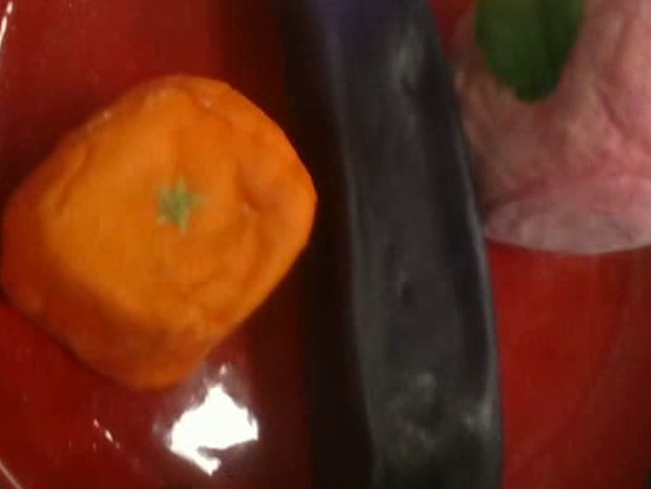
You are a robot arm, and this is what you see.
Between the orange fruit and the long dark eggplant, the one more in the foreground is the orange fruit.
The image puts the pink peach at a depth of 21.6 cm.
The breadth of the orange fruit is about 6.3 cm.
